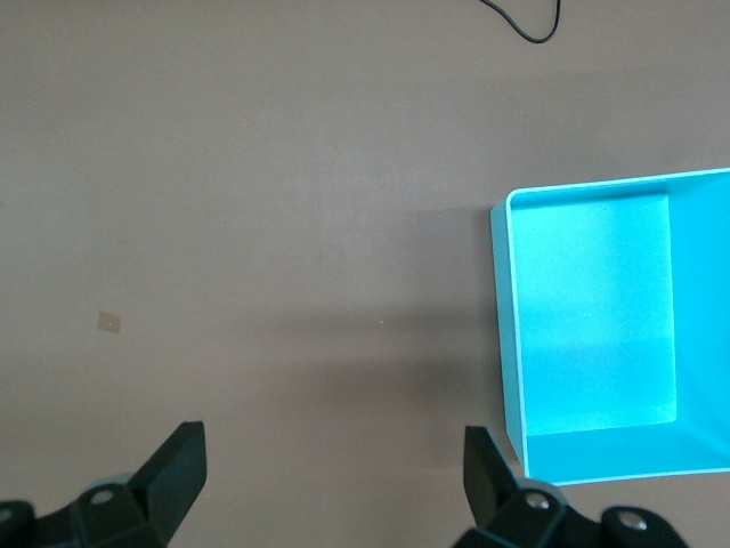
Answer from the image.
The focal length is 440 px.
Input: What's the camera depth reading for the spot at <423, 24>?
Output: ~533 mm
Input: What's the distance from my viewpoint to the spot at <622, 438>?
Output: ~545 mm
Input: Find the real distance, not the image one, between the spot at <253, 270> and the spot at <629, 338>.
Output: ~487 mm
Input: Find the depth of the spot at <90, 448>.
Output: ~583 mm
Input: What is the distance between the camera and the spot at <253, 270>?
Output: ~561 mm
